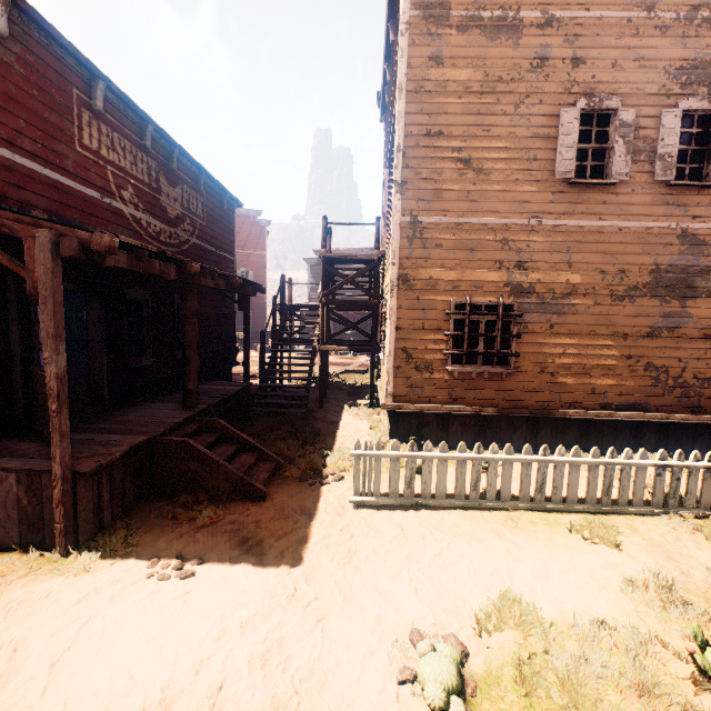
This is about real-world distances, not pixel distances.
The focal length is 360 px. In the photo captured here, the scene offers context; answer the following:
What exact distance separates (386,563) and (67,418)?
399 centimetres

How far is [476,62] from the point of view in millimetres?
7219

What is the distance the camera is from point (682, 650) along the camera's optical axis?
3.11 meters

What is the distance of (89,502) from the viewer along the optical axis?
4.32m

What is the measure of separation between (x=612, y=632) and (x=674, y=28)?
1054 cm

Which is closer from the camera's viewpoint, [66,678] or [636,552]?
[66,678]

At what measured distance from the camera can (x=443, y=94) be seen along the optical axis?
729cm

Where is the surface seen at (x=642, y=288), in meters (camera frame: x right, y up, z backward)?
(6.09, 1.42, -7.54)

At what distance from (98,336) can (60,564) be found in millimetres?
4275

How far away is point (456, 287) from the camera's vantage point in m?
7.65

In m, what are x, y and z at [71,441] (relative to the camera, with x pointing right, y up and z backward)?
(-4.02, -1.22, -5.04)

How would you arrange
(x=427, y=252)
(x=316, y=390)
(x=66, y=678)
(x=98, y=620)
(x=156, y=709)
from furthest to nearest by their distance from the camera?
(x=316, y=390)
(x=427, y=252)
(x=98, y=620)
(x=66, y=678)
(x=156, y=709)

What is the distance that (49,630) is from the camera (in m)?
3.11

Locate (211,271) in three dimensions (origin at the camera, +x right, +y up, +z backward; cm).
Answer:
(-284, 166, -702)

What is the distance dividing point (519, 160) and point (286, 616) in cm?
865

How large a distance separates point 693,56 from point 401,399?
9.01m

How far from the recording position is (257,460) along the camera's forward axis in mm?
6680

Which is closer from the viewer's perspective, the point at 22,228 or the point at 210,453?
the point at 22,228

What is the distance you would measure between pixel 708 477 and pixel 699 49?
823 cm

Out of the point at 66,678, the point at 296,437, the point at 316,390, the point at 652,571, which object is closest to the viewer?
the point at 66,678

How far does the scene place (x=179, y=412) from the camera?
264 inches

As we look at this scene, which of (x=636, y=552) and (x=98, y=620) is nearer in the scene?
(x=98, y=620)

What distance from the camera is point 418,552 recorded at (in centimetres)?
443
